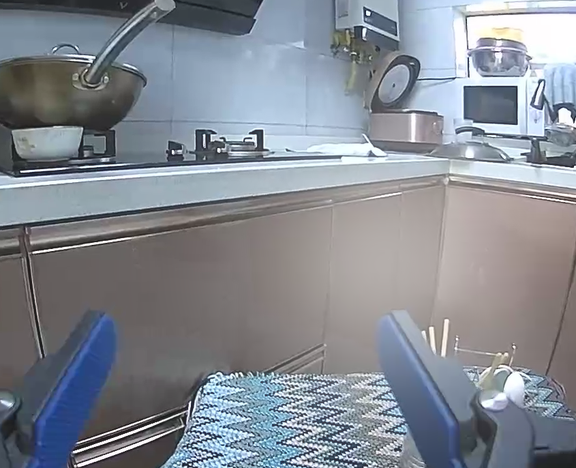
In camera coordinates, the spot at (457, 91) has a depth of 1.695 meters.
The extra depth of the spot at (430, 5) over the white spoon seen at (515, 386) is 1.275 meters.
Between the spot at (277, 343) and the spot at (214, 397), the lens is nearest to the spot at (214, 397).
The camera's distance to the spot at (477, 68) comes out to 1.615 meters.
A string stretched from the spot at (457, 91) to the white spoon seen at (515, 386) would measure 1.592 meters.
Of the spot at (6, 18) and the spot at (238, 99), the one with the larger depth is the spot at (238, 99).
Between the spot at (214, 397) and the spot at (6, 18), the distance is 0.966 meters.
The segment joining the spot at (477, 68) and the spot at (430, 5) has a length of 0.388 meters.
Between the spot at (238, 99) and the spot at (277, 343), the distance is 0.853 meters.
